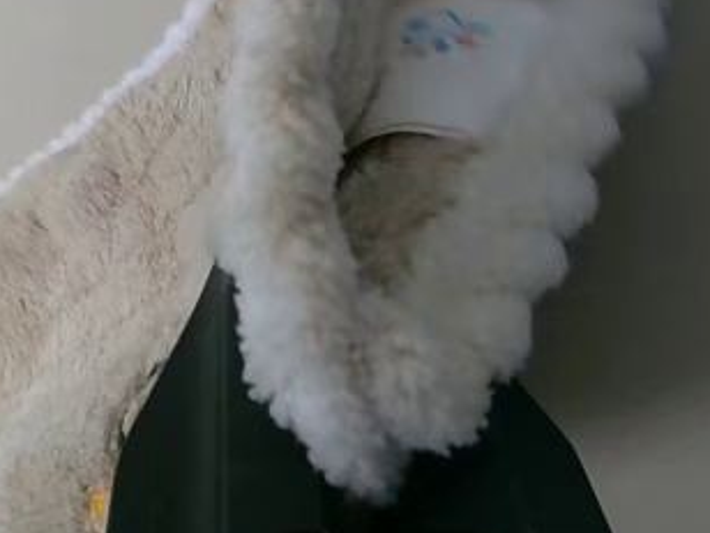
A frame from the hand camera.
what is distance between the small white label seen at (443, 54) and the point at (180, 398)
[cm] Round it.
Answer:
Approx. 5 cm.
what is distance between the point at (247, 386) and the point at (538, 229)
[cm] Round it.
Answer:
Approx. 3 cm.
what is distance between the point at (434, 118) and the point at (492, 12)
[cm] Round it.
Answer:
Approx. 2 cm.
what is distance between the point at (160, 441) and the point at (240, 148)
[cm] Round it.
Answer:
Approx. 2 cm.
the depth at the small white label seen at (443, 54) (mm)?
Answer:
Approx. 101 mm.
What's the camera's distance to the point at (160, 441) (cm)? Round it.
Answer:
Approx. 6 cm.
